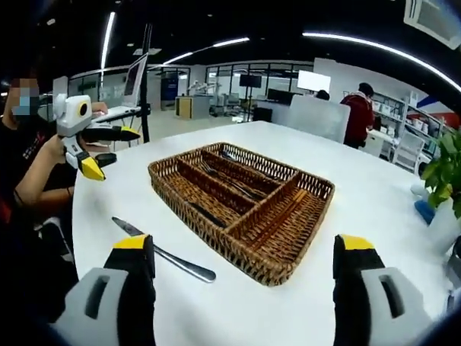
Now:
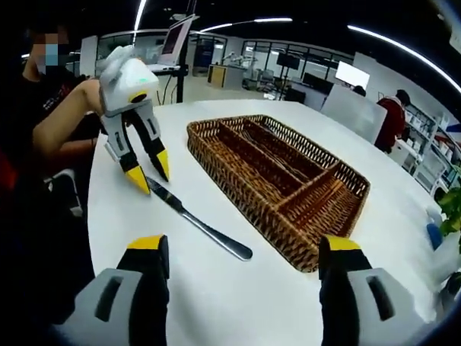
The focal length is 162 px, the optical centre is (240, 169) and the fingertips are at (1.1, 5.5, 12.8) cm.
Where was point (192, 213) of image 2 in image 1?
[157, 245]
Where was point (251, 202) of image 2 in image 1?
[205, 229]
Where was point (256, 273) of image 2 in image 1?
[222, 292]
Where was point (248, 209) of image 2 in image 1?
[206, 235]
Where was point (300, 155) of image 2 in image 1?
[257, 174]
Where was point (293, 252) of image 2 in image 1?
[253, 269]
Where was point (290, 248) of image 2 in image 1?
[249, 266]
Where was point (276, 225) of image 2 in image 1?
[229, 246]
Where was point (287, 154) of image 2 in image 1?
[245, 176]
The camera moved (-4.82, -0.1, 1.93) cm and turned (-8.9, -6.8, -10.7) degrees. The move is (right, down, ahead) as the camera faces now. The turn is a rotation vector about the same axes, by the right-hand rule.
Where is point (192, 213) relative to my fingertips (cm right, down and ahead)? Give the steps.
Same point in image 1: (157, 245)
Lens distortion: too large to triangulate
Estimated depth ≈ 21.5 cm
Right of the camera ≈ -6.7 cm
Down from the camera ≈ 6.3 cm
Offset = (right, down, depth) - fingertips = (-6.7, 6.3, 21.5) - (1.1, 5.5, 12.8) = (-7.8, 0.8, 8.7) cm
Would closing now pinch that exact spot? no
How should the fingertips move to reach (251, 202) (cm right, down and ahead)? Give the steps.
Same point in image 1: (205, 229)
Lens distortion: too large to triangulate
Estimated depth ≈ 20.6 cm
Right of the camera = (x - centre x) · depth / focal length = (251 - 240) · 20.6 / 162 = 1.4 cm
Down from the camera = (y - centre y) · depth / focal length = (202 - 169) · 20.6 / 162 = 4.2 cm
Offset = (right, down, depth) - fingertips = (1.4, 4.2, 20.6) - (1.1, 5.5, 12.8) = (0.3, -1.3, 7.8) cm
Would closing now pinch that exact spot? no
